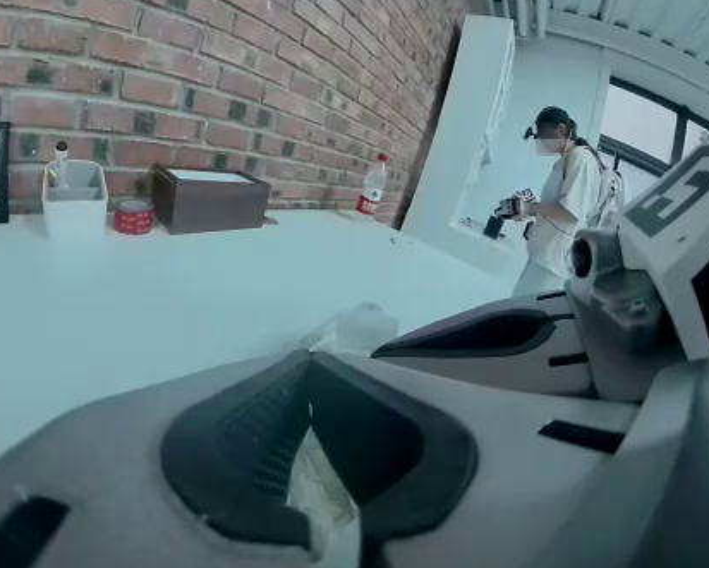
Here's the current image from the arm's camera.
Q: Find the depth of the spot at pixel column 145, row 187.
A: Roughly 36.0 cm.
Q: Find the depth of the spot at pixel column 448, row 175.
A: Roughly 122.5 cm.
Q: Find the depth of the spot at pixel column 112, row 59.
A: Roughly 19.0 cm.
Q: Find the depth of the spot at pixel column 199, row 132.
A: Roughly 38.8 cm.
